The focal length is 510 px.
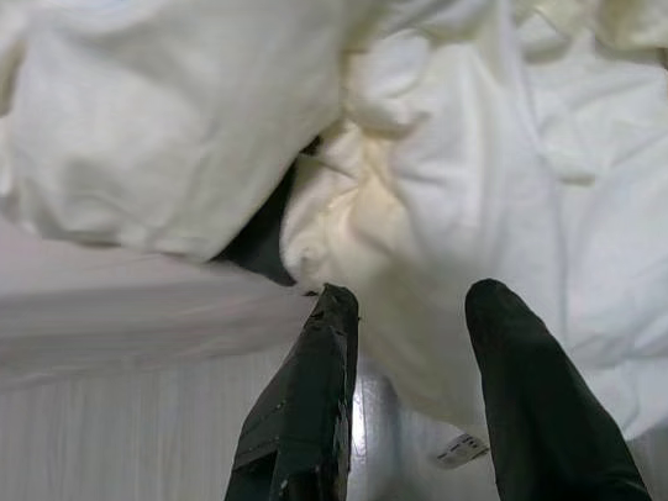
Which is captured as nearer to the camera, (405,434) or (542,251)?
(542,251)

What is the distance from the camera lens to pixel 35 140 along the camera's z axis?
14.1 cm

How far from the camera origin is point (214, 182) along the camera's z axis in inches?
5.92

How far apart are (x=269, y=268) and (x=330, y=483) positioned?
149 mm

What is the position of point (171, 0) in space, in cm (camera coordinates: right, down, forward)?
(-3.6, -5.6, 11.4)

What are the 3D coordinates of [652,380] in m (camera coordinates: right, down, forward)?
(0.133, 0.054, 0.198)

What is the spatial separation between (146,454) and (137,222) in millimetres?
567

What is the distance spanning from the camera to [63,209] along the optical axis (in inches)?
6.11

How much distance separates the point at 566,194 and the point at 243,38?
0.400 ft

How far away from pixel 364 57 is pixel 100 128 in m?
0.073

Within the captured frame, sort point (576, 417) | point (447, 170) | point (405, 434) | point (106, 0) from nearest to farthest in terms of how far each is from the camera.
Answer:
point (576, 417) → point (106, 0) → point (447, 170) → point (405, 434)

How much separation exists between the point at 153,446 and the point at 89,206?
564 millimetres

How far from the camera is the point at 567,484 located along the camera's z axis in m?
0.059

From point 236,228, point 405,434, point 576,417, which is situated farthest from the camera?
point 405,434

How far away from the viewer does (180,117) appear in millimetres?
131

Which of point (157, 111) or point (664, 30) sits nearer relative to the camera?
point (157, 111)

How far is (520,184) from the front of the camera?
0.148m

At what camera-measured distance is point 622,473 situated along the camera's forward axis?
0.059 metres

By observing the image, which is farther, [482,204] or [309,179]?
[309,179]

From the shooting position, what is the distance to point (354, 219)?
0.192m

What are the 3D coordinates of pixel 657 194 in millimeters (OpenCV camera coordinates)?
(121, -21, 178)

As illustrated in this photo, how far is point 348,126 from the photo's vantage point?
185 millimetres

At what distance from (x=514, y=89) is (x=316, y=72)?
0.203 ft
